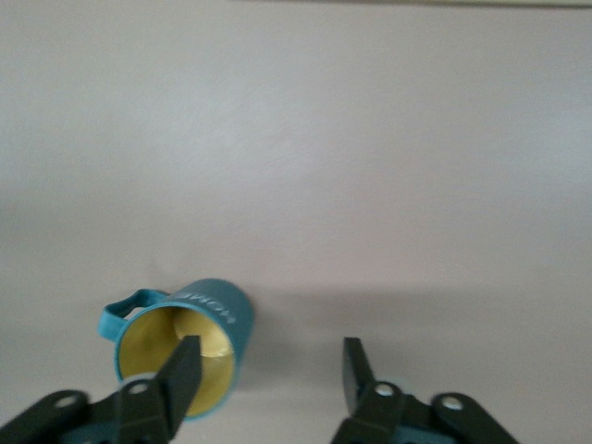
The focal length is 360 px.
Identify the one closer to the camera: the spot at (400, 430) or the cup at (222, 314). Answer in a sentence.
Measured from the camera, the closer of the spot at (400, 430) and the cup at (222, 314) is the spot at (400, 430).
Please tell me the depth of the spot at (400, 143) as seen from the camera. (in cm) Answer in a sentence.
From the look of it, the spot at (400, 143) is 32.3cm from the camera.
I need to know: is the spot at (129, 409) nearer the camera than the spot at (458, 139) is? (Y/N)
Y
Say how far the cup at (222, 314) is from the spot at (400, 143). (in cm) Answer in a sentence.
The spot at (400, 143) lies at a distance from the cup at (222, 314) of about 21.1cm.
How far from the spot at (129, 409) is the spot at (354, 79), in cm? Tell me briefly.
The spot at (354, 79) and the spot at (129, 409) are 30.3cm apart.
